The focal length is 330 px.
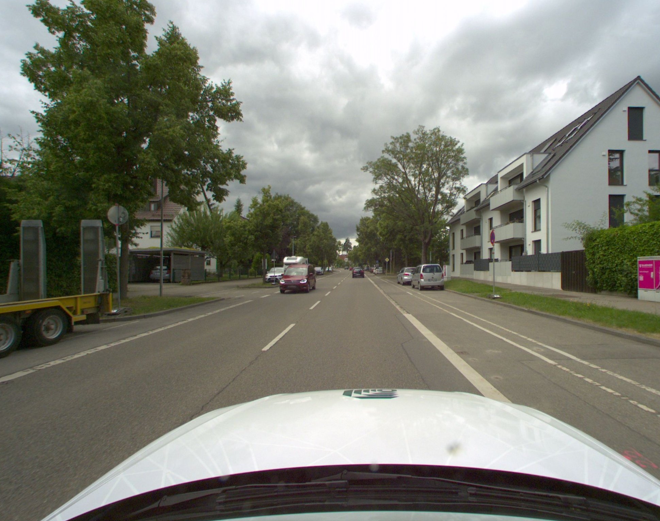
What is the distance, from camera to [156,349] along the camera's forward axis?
669cm

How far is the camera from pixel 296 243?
175 feet

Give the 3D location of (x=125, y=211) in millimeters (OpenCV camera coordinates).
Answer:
(-6403, -1527, 11304)

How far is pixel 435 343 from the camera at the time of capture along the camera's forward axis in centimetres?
633

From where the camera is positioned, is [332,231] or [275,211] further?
[332,231]

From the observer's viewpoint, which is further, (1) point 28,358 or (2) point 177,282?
(2) point 177,282

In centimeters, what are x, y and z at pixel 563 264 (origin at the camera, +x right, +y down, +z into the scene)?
(1265, 19, 1655)

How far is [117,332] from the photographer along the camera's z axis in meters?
8.87

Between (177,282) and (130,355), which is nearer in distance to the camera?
(130,355)

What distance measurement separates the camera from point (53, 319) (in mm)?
7658

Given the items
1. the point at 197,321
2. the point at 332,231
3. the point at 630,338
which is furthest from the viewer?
the point at 332,231

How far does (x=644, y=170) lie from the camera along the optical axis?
19.3 m

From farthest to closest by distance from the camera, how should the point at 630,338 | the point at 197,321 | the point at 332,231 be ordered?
the point at 332,231 → the point at 197,321 → the point at 630,338

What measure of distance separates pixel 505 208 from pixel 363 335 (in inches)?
968

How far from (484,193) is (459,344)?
1167 inches

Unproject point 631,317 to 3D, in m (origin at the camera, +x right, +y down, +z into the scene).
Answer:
(7.54, 1.41, 7.46)

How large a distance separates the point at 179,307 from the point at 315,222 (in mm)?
51402

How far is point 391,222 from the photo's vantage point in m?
36.7

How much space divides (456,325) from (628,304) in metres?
6.98

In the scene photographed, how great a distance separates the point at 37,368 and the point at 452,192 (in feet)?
104

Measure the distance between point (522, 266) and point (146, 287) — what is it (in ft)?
85.1

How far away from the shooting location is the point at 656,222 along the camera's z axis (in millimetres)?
10928

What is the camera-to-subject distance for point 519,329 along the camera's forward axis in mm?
7355
